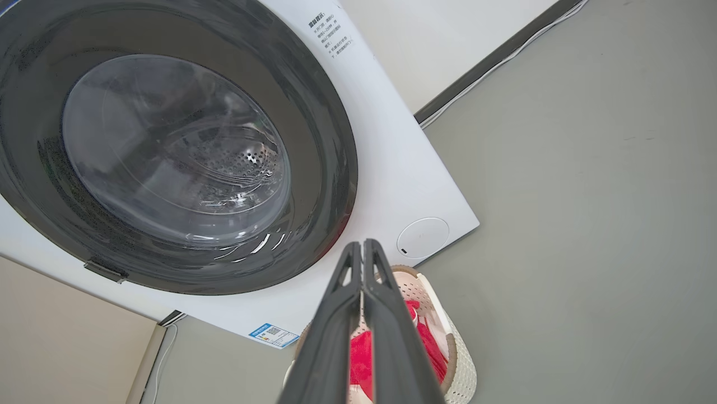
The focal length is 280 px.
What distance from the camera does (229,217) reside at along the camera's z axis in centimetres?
48.6

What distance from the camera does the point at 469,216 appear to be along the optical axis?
1.817 ft

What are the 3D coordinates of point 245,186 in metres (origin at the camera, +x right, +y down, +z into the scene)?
(-0.190, -0.028, 0.465)

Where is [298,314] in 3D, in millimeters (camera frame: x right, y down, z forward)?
(-141, 266, 657)

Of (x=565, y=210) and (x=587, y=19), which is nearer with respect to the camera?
(x=565, y=210)

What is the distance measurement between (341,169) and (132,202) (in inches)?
13.62

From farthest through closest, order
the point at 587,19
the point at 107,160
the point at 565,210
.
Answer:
the point at 587,19, the point at 565,210, the point at 107,160

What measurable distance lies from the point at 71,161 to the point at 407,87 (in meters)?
0.784

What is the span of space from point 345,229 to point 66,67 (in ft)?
1.410

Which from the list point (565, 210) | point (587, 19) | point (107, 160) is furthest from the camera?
point (587, 19)

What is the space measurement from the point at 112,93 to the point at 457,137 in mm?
749

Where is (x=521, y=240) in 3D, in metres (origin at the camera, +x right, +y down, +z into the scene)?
(0.304, 0.072, 0.511)

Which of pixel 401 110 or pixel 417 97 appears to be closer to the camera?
pixel 401 110

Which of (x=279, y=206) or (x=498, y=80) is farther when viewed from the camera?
(x=498, y=80)

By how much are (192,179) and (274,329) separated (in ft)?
1.396

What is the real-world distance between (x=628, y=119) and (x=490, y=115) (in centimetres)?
29.8

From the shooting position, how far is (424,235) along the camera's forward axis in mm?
562

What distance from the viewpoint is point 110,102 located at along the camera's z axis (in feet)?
1.133

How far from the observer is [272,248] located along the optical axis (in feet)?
1.605

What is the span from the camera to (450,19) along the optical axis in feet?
2.479

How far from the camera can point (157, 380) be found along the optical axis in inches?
42.93

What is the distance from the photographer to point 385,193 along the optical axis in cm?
48.2

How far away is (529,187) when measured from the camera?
563mm
